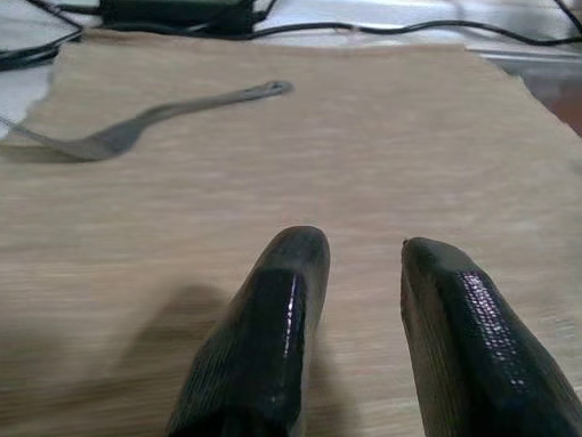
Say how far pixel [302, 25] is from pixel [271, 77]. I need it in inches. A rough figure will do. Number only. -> 6
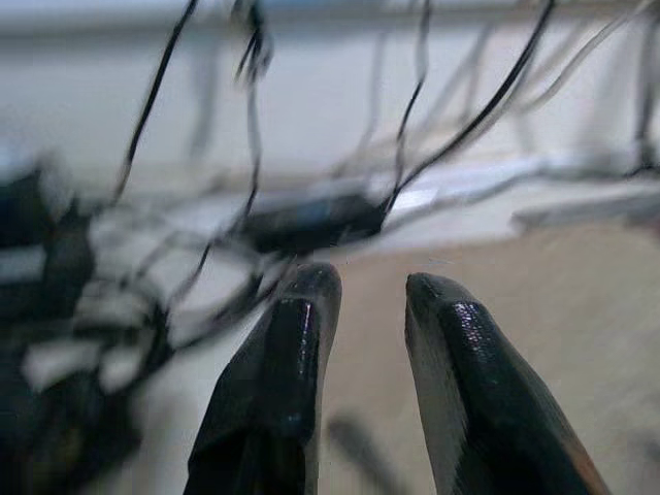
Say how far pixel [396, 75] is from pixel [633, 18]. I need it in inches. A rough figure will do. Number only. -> 11
